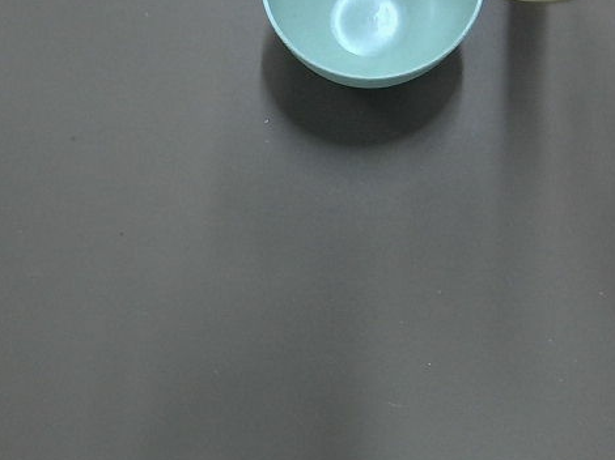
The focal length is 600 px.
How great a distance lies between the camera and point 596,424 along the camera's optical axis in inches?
14.05

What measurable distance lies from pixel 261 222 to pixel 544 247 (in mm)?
181

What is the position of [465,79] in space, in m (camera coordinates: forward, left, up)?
(0.400, -0.106, 0.101)

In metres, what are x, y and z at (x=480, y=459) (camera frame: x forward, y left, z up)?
(0.359, -0.103, -0.136)

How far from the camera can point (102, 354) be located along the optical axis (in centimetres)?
38.9

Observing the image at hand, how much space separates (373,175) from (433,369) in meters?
0.128

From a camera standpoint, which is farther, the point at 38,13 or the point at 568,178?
the point at 38,13

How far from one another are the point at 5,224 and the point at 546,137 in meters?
0.361

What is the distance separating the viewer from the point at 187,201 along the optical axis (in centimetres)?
40.1

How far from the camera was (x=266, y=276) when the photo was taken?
38.8cm

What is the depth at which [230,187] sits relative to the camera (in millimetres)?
400

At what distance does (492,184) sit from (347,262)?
10.6 centimetres

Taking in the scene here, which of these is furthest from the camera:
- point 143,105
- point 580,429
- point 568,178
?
point 143,105

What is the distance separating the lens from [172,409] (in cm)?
37.9

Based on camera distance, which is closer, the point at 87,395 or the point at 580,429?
the point at 580,429

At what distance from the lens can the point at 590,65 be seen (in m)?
0.394

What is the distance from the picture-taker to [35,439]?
38.3 cm

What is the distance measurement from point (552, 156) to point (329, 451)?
23.3cm

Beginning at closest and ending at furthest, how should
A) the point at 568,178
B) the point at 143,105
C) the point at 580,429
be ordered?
the point at 580,429, the point at 568,178, the point at 143,105

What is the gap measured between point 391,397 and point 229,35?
264mm

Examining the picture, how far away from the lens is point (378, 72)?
1.268 ft

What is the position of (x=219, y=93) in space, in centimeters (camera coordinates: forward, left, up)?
(41.2, 6.0, 9.3)

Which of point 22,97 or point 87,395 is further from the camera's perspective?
point 22,97
